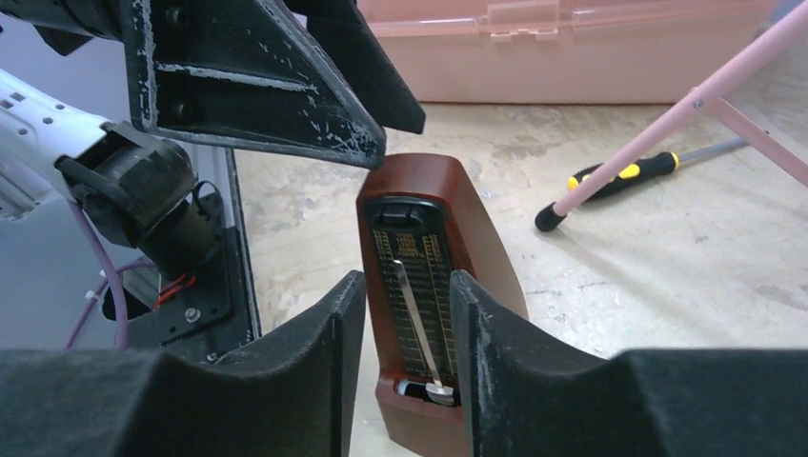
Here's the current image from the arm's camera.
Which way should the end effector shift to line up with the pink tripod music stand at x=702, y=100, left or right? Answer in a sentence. To grasp the pink tripod music stand at x=702, y=100, the jaws have to slide right.
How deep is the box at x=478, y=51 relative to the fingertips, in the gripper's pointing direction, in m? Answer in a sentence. The box at x=478, y=51 lies ahead of the gripper tips, along the gripper axis, by 0.360 m.
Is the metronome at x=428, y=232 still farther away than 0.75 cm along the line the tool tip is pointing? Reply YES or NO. YES
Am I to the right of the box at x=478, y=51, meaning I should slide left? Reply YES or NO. NO
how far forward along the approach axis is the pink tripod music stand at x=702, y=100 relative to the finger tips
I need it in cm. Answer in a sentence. Projected onto the approach axis, the distance from the fingertips to the pink tripod music stand at x=702, y=100 comes to 13.6 cm.
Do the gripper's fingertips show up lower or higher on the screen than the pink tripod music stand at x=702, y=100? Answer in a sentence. In the photo, the gripper's fingertips appear lower than the pink tripod music stand at x=702, y=100.
